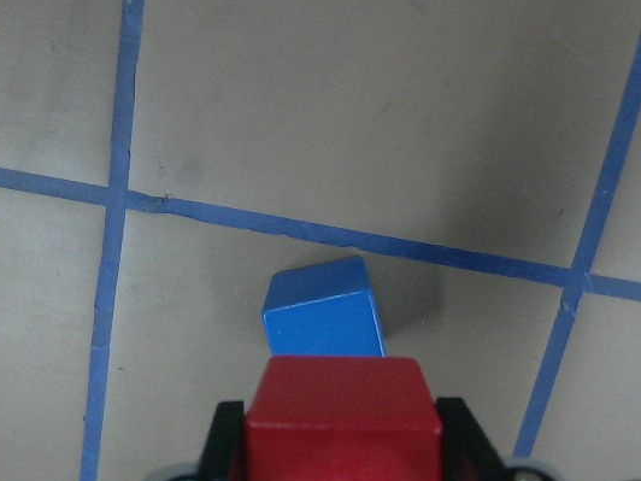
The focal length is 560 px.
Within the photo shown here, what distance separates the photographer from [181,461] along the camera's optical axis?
318mm

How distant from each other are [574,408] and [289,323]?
17.2cm

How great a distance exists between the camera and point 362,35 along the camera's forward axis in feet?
0.85

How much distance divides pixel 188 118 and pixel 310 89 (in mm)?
61

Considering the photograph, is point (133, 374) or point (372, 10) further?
point (133, 374)

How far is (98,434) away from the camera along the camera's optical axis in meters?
0.31

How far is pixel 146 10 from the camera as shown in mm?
256

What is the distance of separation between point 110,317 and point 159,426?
6.9 cm

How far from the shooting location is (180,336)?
29.8 centimetres

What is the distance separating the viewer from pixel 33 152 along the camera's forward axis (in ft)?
0.89

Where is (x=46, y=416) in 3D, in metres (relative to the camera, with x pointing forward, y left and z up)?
(0.311, 0.154, -0.099)

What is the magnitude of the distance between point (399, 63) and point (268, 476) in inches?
7.60

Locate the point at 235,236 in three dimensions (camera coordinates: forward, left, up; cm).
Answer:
(28.4, 4.3, 0.2)

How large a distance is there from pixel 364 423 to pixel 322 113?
166mm

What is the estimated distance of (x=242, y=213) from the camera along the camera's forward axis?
0.921 ft

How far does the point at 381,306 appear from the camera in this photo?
0.29 metres

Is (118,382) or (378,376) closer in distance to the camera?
(378,376)

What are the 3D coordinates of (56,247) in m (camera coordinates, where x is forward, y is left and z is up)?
(0.285, 0.137, -0.004)

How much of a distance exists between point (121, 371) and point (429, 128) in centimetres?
20.7

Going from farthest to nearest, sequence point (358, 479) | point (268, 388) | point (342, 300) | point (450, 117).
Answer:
point (450, 117), point (342, 300), point (268, 388), point (358, 479)

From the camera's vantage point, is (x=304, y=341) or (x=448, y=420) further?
(x=304, y=341)

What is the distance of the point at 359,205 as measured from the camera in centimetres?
28.0

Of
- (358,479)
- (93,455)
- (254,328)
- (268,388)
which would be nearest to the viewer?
(358,479)
